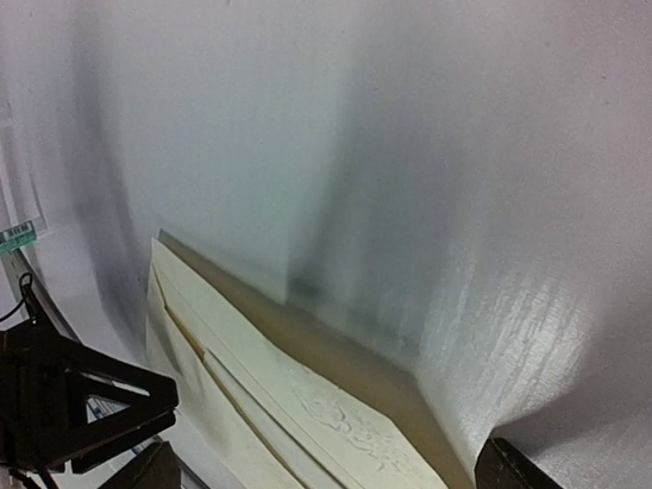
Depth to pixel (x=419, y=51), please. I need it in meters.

0.07 meters

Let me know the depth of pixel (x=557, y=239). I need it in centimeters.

7 centimeters

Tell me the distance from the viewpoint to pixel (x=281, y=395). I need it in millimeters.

142 millimeters

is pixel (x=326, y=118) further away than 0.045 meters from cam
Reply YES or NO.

YES

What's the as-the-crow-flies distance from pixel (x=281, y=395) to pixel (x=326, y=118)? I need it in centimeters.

10 centimeters

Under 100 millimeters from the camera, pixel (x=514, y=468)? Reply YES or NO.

YES

